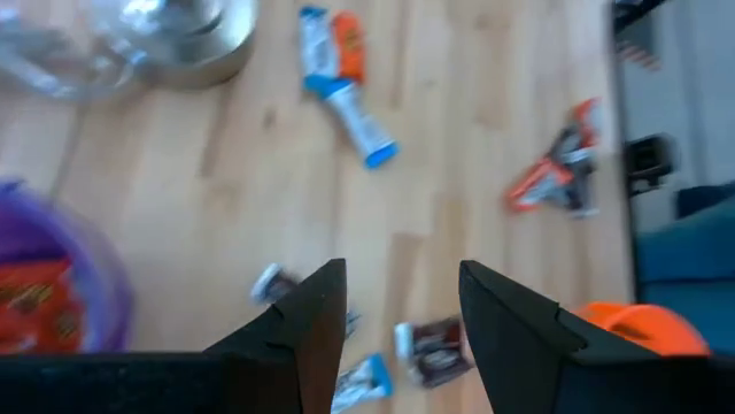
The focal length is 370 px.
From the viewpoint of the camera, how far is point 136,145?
11.67 inches

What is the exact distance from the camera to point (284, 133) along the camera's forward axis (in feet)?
1.120

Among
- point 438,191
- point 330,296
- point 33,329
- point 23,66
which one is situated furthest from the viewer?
point 438,191

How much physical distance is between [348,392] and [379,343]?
0.172ft

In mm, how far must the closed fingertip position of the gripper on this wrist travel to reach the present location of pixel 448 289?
268

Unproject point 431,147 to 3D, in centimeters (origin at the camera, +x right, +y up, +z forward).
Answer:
(6.4, 6.6, 39.3)

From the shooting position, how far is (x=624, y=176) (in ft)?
1.580

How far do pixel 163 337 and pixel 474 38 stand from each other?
449 millimetres

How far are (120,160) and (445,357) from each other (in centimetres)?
31.6

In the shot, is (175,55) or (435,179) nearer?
(175,55)

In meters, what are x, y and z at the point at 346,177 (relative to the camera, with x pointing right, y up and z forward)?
(-0.023, 0.031, 0.352)

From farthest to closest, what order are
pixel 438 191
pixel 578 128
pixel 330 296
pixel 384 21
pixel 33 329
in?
pixel 578 128
pixel 384 21
pixel 438 191
pixel 33 329
pixel 330 296

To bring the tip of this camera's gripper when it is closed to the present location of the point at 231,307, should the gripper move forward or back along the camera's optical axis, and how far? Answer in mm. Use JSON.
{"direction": "forward", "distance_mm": 185}

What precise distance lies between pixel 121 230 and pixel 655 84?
2.555 m

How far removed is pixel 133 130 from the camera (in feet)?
0.978

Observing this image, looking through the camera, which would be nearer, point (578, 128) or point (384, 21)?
point (384, 21)

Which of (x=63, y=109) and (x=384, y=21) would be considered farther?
(x=384, y=21)

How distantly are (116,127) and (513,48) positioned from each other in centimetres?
44.5

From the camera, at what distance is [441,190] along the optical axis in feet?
1.264

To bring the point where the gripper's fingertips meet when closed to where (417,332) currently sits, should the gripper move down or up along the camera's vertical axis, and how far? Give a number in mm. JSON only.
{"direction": "down", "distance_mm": 90}

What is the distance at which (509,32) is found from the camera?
0.473 meters

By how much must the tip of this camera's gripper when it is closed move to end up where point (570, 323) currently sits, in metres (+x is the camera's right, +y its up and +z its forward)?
(0.027, -0.002, -0.042)

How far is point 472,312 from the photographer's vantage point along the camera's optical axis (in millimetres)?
94

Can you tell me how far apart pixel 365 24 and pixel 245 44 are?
0.466ft

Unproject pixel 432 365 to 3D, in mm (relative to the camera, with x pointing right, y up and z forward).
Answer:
(54, -134, 323)

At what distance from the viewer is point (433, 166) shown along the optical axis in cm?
38.9

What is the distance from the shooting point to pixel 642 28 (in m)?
2.080
